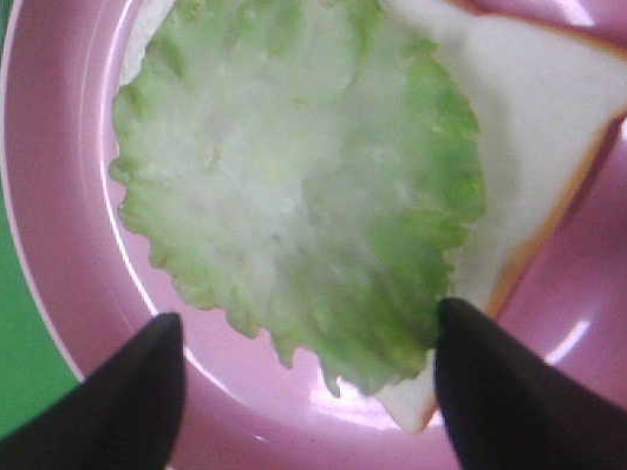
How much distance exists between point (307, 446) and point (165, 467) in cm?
9.1

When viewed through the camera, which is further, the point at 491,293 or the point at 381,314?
the point at 491,293

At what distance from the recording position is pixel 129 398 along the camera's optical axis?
0.089 m

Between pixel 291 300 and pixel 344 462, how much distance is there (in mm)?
78

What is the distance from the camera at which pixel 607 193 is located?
14.9 centimetres

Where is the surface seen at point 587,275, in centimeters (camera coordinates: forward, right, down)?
(15.5, 7.0, 1.0)

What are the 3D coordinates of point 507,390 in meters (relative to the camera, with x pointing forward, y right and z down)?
(0.089, 0.028, 0.022)

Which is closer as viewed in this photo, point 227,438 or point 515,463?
point 515,463

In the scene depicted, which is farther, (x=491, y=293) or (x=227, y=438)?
(x=227, y=438)

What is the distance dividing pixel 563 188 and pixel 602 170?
1.5cm

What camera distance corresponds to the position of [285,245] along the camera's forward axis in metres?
0.132

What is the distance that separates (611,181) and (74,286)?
0.168m

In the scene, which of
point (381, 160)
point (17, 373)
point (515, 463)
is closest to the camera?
point (515, 463)

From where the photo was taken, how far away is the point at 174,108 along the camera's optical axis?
5.48 inches

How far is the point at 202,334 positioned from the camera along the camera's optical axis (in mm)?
209

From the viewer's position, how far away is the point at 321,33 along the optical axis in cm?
12.8

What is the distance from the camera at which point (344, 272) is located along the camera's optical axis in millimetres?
129

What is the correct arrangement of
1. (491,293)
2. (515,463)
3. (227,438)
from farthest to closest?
(227,438), (491,293), (515,463)

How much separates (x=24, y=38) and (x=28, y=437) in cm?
15.0

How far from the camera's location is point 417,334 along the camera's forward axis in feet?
0.425

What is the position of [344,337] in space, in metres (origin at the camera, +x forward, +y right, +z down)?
(0.131, 0.007, 0.022)

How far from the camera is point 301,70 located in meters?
0.128

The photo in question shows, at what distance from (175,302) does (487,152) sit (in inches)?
4.81
